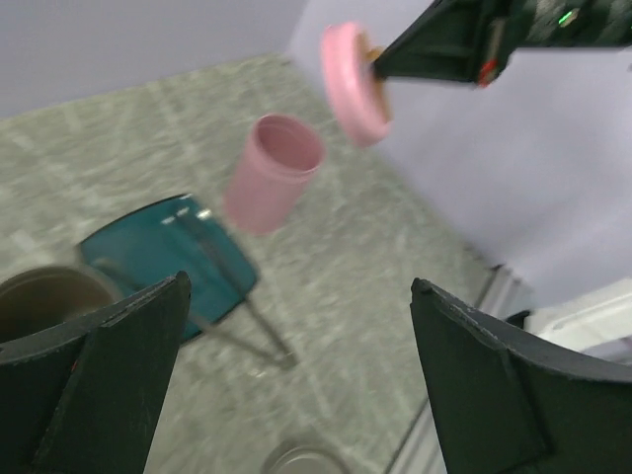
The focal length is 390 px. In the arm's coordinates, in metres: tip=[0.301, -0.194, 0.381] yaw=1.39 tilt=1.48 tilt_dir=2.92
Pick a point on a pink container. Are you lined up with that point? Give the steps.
Pink container: at (283, 153)
Going straight down, the gripper lands at: (177, 422)
Offset right in the picture: about 0.068 m
Offset up in the picture: about 0.350 m
Picture right, in the arm's axes = (cos(yaw), sin(yaw)) = (cos(1.39), sin(1.39)) = (0.180, 0.984)
Picture up, in the arm's axes = (-sin(yaw), cos(yaw)) = (-0.984, 0.180)
Move = offset right * picture right + offset up * picture up = 0.068 * (0.180, 0.984) + 0.350 * (-0.984, 0.180) = (-0.332, 0.130) m
Target = tip + move = (0.301, -0.194) + (-0.332, 0.130) = (-0.031, -0.064) m
Distance to move = sqrt((-0.332)^2 + 0.130^2) = 0.357 m
Lined up (within 0.02 m)? 0.357 >= 0.02, so no
